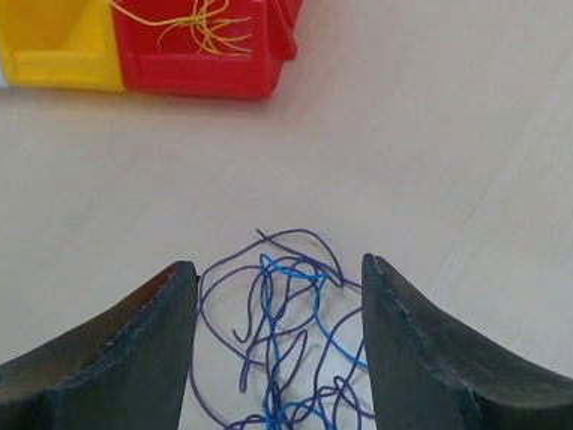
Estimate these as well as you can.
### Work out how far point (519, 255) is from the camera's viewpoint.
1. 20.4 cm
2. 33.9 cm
2. 33.9 cm

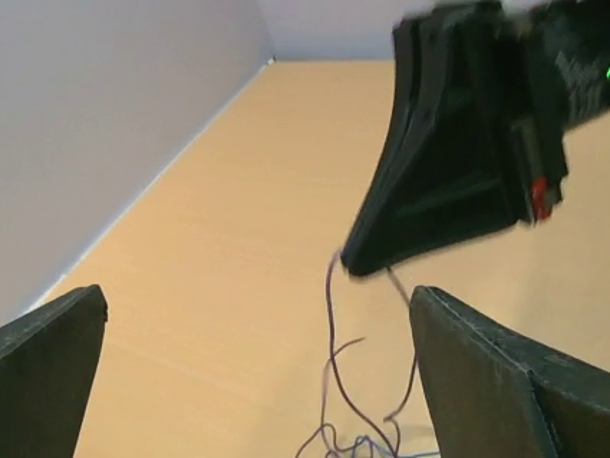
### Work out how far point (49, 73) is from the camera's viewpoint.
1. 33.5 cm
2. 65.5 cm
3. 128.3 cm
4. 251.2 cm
2. 65.5 cm

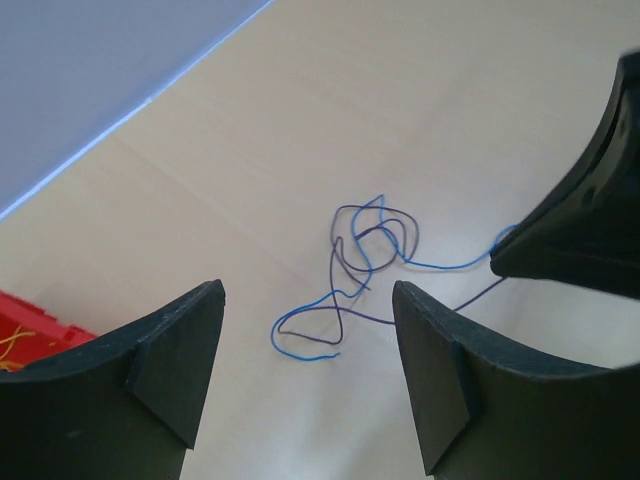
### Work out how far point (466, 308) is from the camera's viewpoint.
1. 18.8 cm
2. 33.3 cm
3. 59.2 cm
2. 33.3 cm

